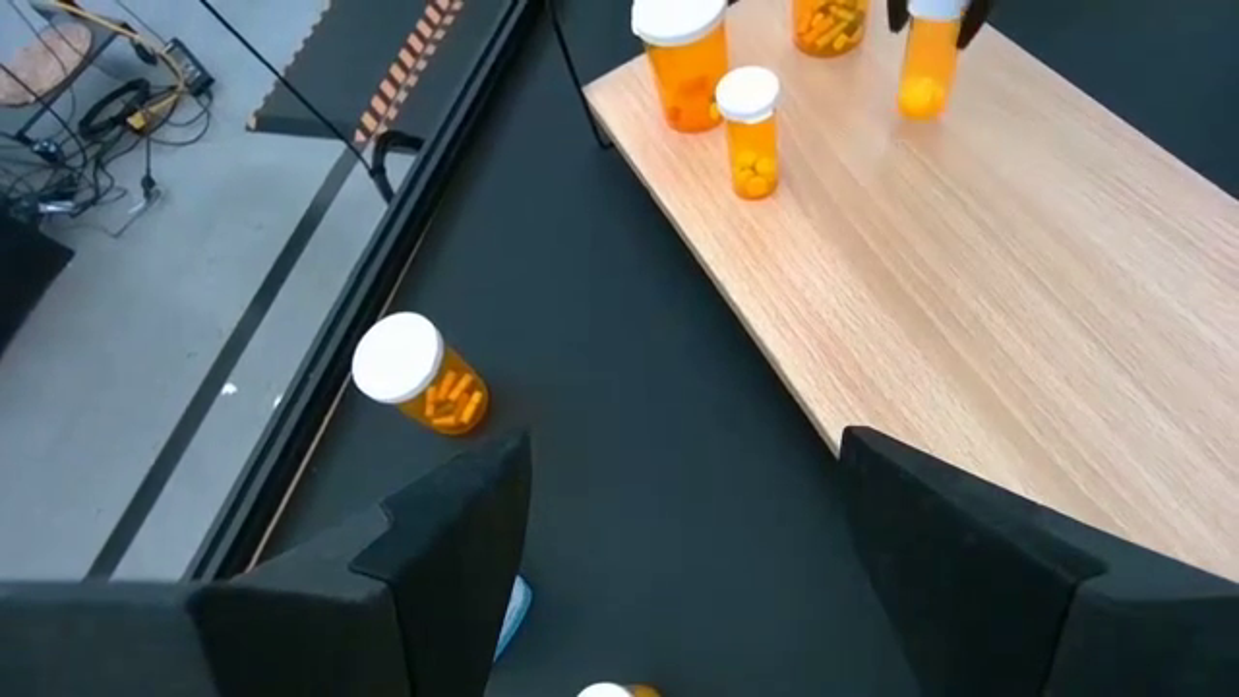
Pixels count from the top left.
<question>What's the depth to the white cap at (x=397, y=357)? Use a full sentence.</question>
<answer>The estimated depth of the white cap at (x=397, y=357) from the camera is 29.9 centimetres.</answer>
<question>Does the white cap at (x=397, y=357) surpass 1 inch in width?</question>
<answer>yes</answer>
